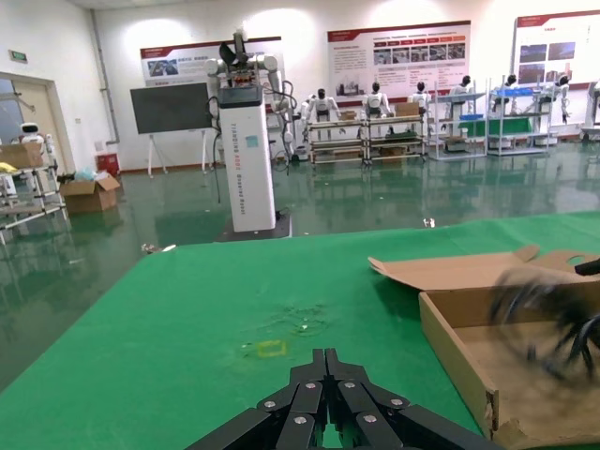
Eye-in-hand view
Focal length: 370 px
<question>Which is nearer to us in this shot, pixel (x=121, y=199) or pixel (x=146, y=133)? Answer in JSON.</question>
<answer>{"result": "pixel (x=121, y=199)"}</answer>
<question>pixel (x=172, y=335) further from lens than pixel (x=62, y=156)
Answer in JSON.</question>
<answer>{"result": false}</answer>
<question>distance pixel (x=512, y=180) and pixel (x=382, y=170)
(in meters) Answer in JSON.</question>
<answer>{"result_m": 1.65}</answer>
